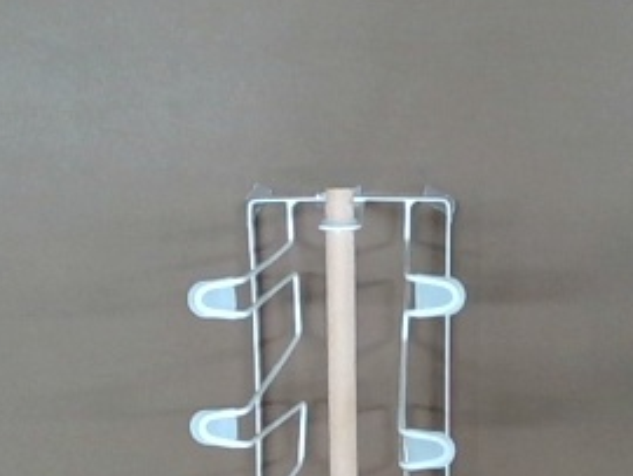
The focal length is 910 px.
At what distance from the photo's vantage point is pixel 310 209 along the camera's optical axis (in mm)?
605

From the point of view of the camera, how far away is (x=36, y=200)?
0.620m

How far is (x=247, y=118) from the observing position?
1.986 feet

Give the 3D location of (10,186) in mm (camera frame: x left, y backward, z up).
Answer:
(203, -621, 34)

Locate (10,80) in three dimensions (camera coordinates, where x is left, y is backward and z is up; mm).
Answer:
(200, -614, 102)

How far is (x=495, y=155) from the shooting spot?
59.5cm

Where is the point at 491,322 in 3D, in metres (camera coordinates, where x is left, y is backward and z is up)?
(-0.118, -0.606, -0.057)

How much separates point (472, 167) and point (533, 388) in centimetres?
15.5

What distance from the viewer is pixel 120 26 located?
1.989 ft

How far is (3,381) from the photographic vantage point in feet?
2.081

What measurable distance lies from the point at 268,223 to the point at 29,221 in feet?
0.529

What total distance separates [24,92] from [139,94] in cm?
7.6

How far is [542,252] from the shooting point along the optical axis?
1.965ft

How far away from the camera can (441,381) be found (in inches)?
23.98

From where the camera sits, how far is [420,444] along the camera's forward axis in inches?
17.86

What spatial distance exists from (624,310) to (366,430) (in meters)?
0.192

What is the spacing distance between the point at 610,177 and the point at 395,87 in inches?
6.02

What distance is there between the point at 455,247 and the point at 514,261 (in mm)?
40
